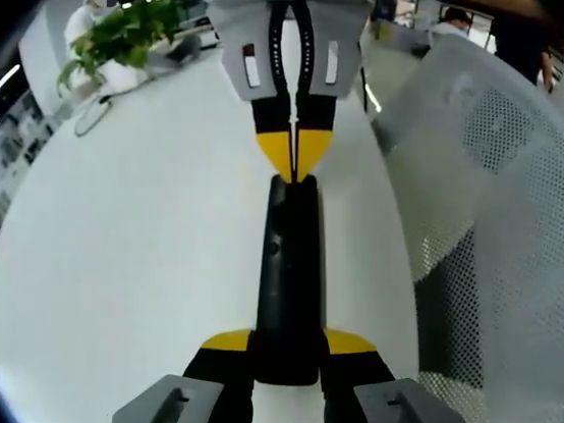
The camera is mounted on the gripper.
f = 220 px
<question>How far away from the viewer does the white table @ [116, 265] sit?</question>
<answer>15.2 centimetres</answer>
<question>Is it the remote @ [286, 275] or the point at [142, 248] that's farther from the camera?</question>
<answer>The point at [142, 248]</answer>
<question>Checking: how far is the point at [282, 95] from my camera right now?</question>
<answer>11.5 centimetres</answer>
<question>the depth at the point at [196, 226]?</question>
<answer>16.9 centimetres</answer>
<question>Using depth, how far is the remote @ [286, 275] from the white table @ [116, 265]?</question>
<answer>15.8 centimetres</answer>
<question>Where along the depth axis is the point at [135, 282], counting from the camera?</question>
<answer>14.4 centimetres</answer>
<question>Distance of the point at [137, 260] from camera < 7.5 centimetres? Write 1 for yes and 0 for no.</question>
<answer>0</answer>
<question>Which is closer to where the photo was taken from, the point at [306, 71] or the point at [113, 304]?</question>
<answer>The point at [306, 71]</answer>
